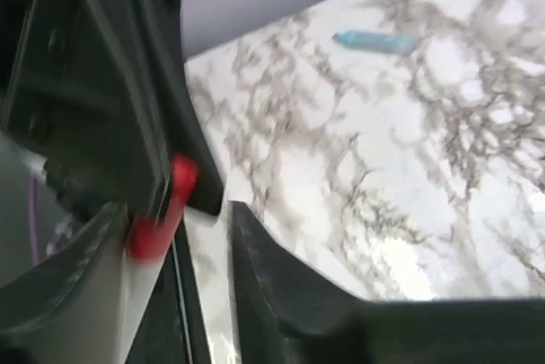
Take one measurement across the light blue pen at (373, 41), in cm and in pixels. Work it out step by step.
Actual size ≈ 10.2 cm
Opposite edges: (335, 38), (415, 45)
Apparent size = √((415 - 335)² + (45 - 38)²) = 80 px
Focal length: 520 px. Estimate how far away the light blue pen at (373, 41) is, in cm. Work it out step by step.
Depth = focal length · actual size / apparent size = 520 · 10.2 / 80 = 66.3 cm
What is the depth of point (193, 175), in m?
0.135
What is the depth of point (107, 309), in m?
0.095
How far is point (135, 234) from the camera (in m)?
0.136
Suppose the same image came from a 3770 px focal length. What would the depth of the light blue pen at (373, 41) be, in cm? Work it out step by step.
Depth = focal length · actual size / apparent size = 3770 · 10.2 / 80 = 480.7 cm
